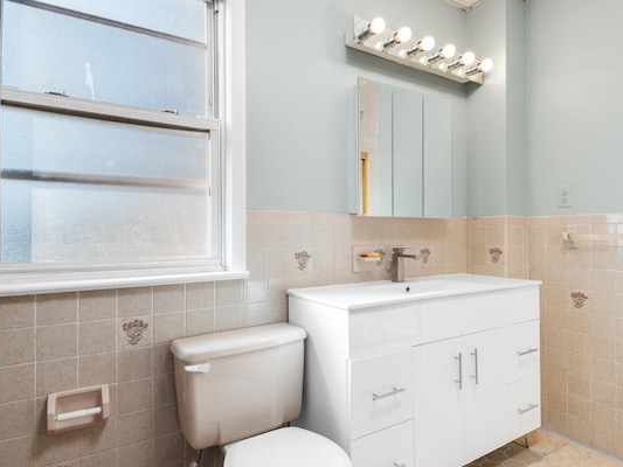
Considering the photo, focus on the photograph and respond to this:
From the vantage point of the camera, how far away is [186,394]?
4.21ft

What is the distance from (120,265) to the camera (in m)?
1.41

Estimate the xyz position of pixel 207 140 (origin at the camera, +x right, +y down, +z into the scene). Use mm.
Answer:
(-409, -367, 1583)

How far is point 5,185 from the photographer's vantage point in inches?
50.0

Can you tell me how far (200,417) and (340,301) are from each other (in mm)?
577

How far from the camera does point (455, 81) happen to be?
2205 mm

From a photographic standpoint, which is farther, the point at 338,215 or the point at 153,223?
the point at 338,215

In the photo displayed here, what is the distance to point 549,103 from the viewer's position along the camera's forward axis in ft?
6.75

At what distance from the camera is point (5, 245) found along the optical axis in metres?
1.27

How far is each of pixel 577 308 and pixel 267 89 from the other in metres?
1.83

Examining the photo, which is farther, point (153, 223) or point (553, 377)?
point (553, 377)

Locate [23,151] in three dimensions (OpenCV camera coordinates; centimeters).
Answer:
(-91, -26, 129)

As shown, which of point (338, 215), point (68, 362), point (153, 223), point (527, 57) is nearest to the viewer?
point (68, 362)

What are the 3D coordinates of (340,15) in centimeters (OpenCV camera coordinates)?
(14, -100, 181)

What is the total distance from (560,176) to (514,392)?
1.11 m

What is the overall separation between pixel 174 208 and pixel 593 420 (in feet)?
7.14

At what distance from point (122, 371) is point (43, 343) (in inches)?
9.7

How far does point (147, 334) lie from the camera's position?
1381 millimetres

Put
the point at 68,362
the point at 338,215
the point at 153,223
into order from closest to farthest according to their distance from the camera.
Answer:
the point at 68,362
the point at 153,223
the point at 338,215

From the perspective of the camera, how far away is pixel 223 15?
5.12ft

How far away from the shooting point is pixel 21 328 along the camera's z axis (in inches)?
47.5

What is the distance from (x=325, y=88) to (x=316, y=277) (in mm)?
843

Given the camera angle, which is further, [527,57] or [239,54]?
[527,57]
